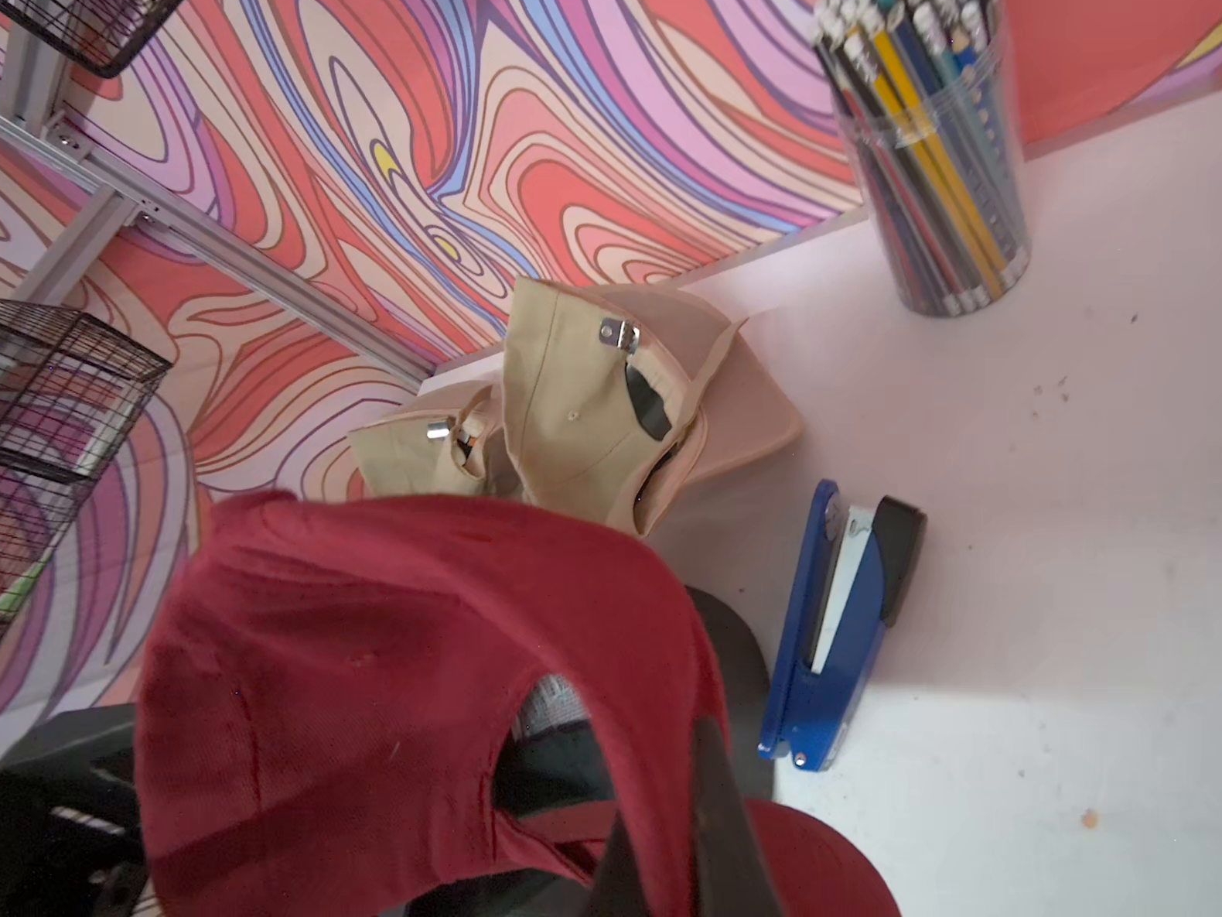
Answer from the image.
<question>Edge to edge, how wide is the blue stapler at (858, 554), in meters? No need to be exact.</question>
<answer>I'd say 0.05 meters.</answer>
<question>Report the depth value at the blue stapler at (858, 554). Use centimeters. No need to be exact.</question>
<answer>Approximately 31 centimeters.</answer>
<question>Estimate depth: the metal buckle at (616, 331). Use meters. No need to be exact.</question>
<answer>I'd say 0.39 meters.</answer>
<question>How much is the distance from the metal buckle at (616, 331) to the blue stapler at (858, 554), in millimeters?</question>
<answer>Best guess: 226 millimeters.</answer>
